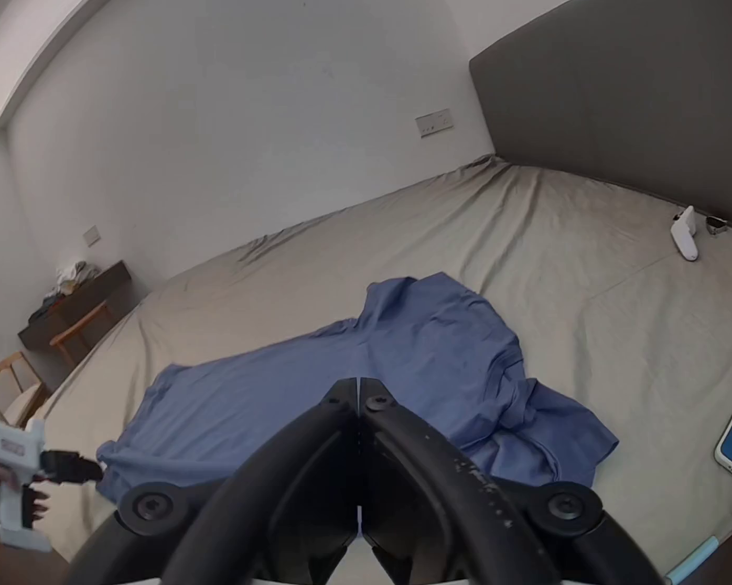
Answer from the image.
* **the spot at (x=453, y=251) camera distance (m):** 0.642
* **the spot at (x=482, y=117) camera range (m):** 1.215
* **the spot at (x=495, y=225) vs the spot at (x=373, y=164) farther:** spot at (x=373, y=164)
* **real distance the spot at (x=495, y=225) to the spot at (x=373, y=164) (m):** 0.854
